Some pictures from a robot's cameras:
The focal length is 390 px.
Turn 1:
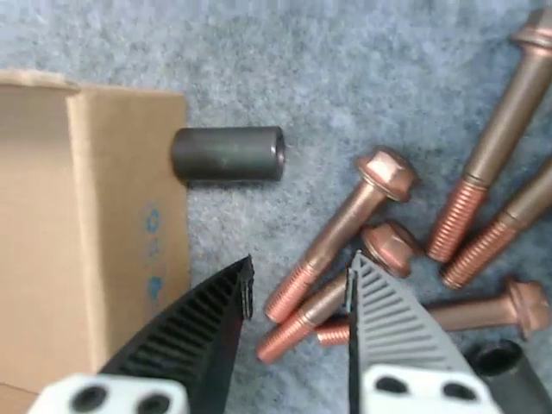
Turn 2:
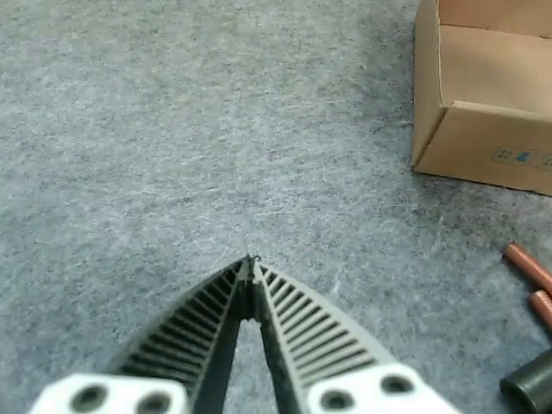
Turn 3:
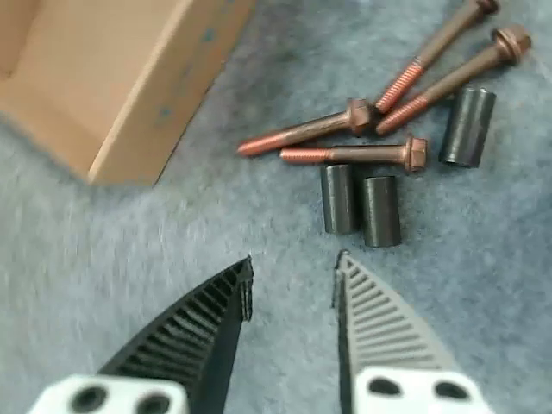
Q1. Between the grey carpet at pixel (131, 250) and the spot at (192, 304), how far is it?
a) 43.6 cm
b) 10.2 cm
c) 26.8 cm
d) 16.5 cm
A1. d) 16.5 cm

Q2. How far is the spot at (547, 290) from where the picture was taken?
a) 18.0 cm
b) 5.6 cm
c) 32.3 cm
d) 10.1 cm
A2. a) 18.0 cm

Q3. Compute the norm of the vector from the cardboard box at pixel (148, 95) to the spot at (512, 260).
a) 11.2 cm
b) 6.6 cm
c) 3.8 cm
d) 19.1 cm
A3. d) 19.1 cm

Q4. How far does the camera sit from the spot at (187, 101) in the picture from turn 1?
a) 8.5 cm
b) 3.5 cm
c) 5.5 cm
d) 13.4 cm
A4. d) 13.4 cm

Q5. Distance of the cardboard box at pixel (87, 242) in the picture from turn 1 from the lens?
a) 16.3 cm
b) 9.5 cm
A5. b) 9.5 cm

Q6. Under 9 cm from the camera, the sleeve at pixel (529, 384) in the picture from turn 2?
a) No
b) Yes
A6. a) No

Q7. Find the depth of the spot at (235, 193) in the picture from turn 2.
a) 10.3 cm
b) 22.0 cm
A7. b) 22.0 cm

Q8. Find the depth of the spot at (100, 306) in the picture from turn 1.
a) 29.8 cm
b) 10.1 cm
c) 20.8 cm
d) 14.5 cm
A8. b) 10.1 cm

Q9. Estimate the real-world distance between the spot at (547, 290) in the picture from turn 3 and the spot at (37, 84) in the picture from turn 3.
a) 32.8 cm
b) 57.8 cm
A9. a) 32.8 cm

